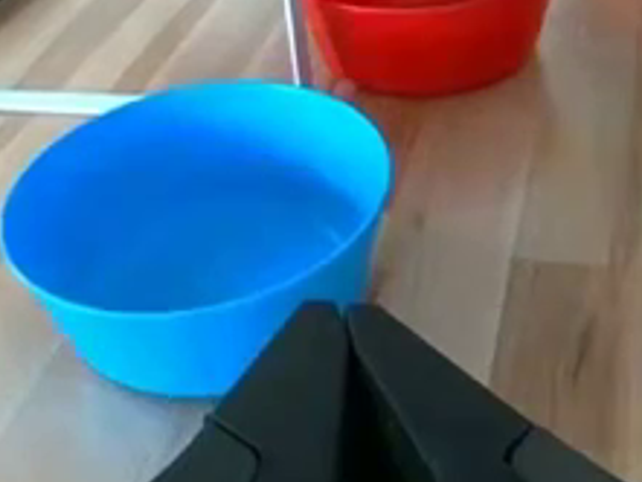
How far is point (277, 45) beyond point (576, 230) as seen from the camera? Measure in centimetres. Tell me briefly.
Close to 13.3 cm.

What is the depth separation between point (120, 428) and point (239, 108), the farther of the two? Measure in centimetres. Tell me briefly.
Something like 5.2 cm.

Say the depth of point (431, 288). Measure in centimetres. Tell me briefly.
Roughly 29.8 cm from the viewpoint.

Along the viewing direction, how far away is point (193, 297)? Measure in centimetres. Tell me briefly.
Somewhere near 30.5 cm.

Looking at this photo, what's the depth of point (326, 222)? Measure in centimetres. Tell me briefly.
It's about 31.9 cm away.

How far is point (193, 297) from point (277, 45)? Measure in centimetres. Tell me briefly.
About 18.1 cm.

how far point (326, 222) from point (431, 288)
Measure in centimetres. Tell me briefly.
Roughly 4.4 cm in a straight line.

